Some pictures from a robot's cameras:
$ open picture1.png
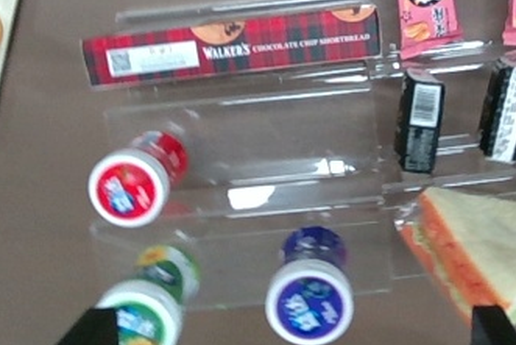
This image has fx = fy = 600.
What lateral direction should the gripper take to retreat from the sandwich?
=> Left
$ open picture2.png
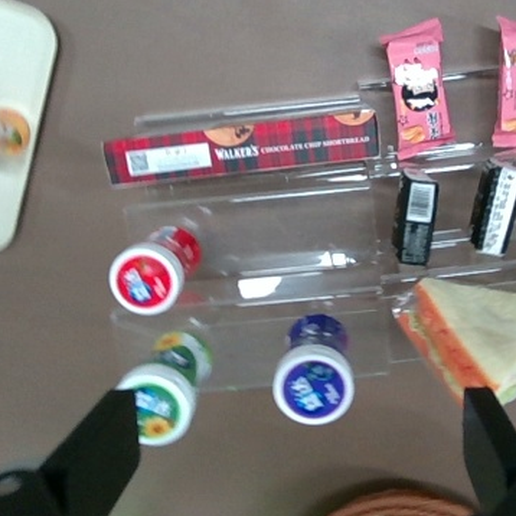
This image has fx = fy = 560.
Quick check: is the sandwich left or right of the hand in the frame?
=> Right
